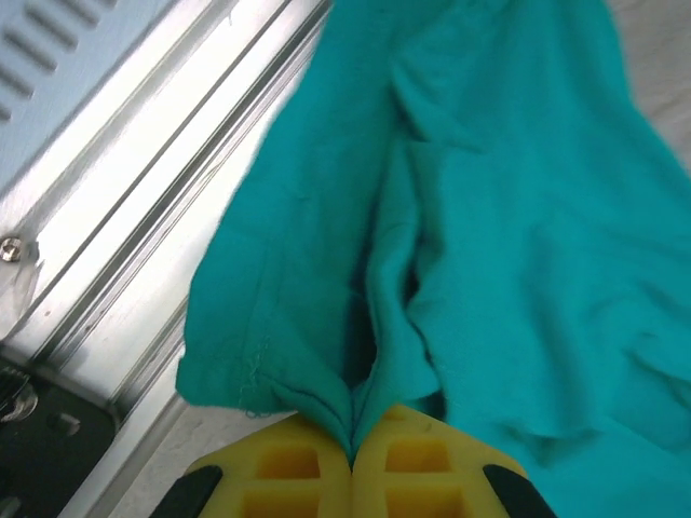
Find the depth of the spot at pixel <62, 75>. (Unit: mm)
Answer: 146 mm
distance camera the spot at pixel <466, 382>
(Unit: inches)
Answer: 6.5 in
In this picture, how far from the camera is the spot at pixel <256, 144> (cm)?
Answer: 17.0 cm
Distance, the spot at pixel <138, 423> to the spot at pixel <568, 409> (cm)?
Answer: 18.3 cm
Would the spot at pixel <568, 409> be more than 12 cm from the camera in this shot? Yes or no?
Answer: Yes
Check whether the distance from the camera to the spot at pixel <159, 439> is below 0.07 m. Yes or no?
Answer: No
